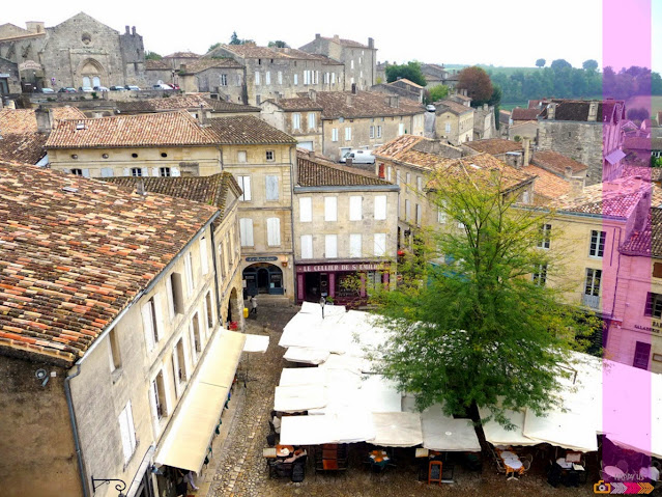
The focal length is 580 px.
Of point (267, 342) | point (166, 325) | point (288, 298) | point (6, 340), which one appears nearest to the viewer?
point (6, 340)

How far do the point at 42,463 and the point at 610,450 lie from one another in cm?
1450

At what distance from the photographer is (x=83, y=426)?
9.54 m

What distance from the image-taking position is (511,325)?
1625 cm

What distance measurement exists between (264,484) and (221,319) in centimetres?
672

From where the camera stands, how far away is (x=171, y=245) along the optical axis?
45.6 ft

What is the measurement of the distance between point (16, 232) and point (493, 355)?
12.3 metres

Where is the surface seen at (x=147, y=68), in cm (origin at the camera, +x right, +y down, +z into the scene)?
(-2324, -2272, 7308)

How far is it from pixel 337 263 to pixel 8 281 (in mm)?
21617

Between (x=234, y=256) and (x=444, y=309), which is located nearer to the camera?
(x=444, y=309)

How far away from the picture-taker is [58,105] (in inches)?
2054

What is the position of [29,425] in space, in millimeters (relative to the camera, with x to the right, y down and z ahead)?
(-4866, 2859, 9309)

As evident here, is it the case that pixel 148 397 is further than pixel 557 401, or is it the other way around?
pixel 557 401

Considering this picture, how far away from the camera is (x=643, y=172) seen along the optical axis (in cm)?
3539

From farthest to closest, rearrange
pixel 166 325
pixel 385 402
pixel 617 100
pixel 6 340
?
pixel 617 100 → pixel 385 402 → pixel 166 325 → pixel 6 340

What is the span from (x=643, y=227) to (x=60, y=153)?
26.7 meters

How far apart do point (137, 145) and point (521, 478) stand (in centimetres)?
2252

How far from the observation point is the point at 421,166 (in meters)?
34.2

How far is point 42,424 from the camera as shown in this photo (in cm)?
925

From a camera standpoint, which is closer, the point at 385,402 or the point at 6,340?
the point at 6,340

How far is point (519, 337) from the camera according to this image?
1637 centimetres

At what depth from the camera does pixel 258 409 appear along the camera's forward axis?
19768 millimetres

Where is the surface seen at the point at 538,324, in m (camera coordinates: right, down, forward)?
(5.87, 2.14, 16.32)
